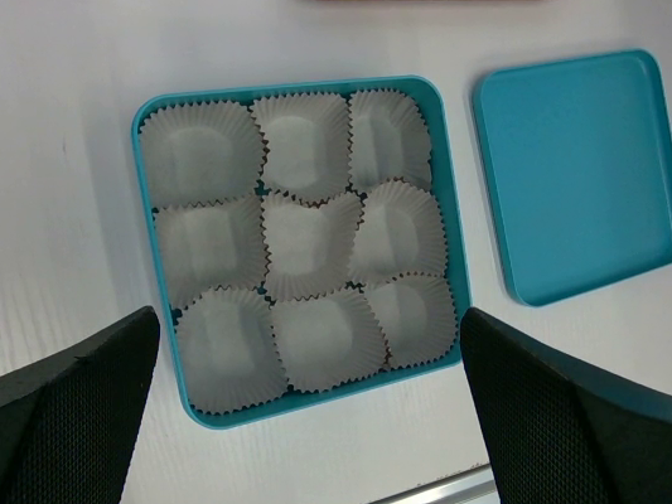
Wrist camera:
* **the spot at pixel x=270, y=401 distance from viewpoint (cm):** 30.0
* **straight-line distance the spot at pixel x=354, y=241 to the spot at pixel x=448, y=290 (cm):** 7.3
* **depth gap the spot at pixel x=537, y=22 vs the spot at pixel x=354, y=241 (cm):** 8.1
